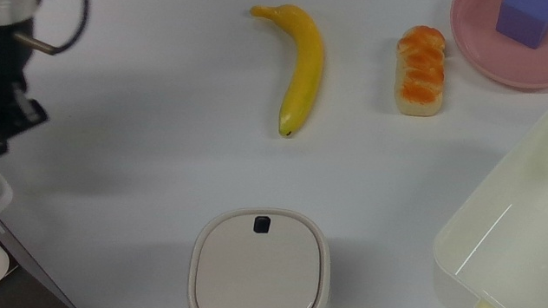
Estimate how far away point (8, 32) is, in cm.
64.2
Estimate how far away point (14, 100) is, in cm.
67.7
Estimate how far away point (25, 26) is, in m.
0.641
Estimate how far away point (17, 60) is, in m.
0.655
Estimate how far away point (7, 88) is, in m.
0.665
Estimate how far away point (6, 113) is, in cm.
72.3
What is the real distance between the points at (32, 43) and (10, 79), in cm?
3.6
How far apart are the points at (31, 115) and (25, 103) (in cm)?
1.2
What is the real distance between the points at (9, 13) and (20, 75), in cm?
7.5
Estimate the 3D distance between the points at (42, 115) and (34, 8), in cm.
10.3
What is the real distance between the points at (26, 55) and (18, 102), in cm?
4.3
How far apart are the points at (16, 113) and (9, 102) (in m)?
0.011
